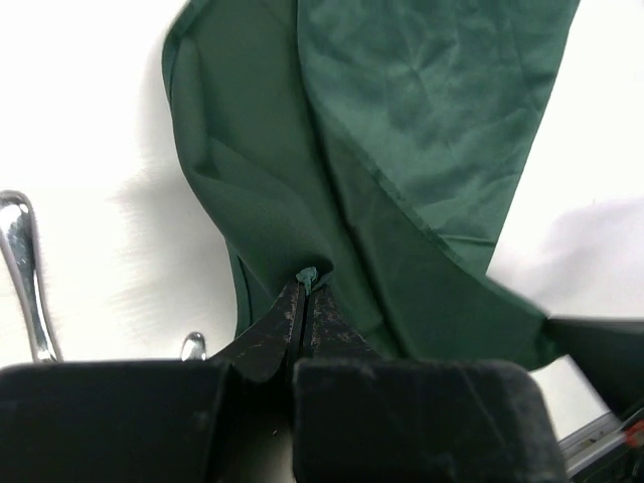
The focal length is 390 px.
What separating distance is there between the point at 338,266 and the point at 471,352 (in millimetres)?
132

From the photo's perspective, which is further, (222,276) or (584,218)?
(584,218)

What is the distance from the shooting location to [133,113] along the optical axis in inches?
8.90

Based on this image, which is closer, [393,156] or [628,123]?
[393,156]

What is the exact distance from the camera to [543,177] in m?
0.356

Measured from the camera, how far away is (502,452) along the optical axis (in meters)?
0.029

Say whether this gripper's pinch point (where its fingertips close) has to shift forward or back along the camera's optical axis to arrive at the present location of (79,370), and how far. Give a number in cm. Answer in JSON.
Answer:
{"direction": "back", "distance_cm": 11.6}

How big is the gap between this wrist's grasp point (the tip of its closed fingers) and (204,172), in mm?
112

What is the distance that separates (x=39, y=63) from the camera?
20.7 cm

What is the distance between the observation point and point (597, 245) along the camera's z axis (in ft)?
1.295

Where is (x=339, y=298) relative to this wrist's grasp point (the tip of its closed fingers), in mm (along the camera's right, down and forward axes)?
(16, 20, 129)

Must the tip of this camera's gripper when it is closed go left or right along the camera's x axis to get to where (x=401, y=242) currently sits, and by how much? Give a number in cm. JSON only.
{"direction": "right", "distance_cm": 6.3}

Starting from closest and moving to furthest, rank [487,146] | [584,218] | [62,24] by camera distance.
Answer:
[62,24] → [487,146] → [584,218]

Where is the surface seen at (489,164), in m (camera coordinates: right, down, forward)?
(0.136, -0.068, 0.325)

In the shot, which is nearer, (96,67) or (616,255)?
(96,67)

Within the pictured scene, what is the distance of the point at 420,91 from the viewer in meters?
0.290

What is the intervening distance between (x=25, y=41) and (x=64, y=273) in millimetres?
123

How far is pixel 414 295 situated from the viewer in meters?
0.300

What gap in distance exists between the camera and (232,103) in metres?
0.243

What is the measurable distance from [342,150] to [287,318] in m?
0.186

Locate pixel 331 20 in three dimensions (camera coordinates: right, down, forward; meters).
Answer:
(0.004, -0.149, 0.257)

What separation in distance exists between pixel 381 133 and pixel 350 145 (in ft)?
0.091

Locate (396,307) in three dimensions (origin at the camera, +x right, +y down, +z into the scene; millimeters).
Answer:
(54, 45, 294)

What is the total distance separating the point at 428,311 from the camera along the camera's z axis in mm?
305

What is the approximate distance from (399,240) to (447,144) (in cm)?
8.6

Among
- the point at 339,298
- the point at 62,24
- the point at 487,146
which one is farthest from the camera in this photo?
the point at 487,146

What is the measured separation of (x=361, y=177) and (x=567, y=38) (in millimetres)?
245
